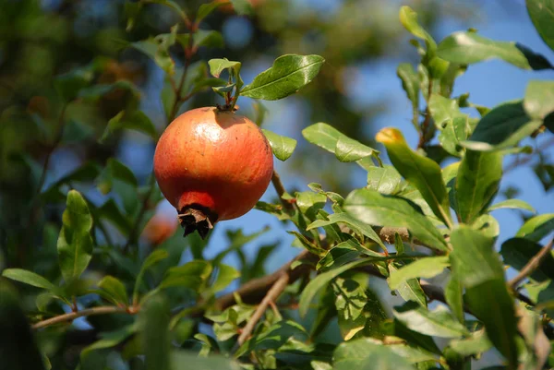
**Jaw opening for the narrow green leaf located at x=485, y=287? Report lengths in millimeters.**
21 millimeters or so.

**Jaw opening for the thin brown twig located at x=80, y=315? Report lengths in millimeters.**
5 millimeters or so.

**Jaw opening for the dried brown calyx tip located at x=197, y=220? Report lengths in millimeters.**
24 millimeters or so.

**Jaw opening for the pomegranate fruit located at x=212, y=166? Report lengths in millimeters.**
72 millimeters or so.

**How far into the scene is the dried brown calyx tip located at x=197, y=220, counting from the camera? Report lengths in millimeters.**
I'd say 557 millimeters.

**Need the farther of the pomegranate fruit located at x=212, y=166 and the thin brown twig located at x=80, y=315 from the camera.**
The farther one is the thin brown twig.

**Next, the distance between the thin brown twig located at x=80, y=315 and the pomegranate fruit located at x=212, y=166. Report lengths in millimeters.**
My estimate is 167 millimeters.

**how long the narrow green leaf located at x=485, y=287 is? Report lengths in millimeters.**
Somewhere around 75 millimeters.

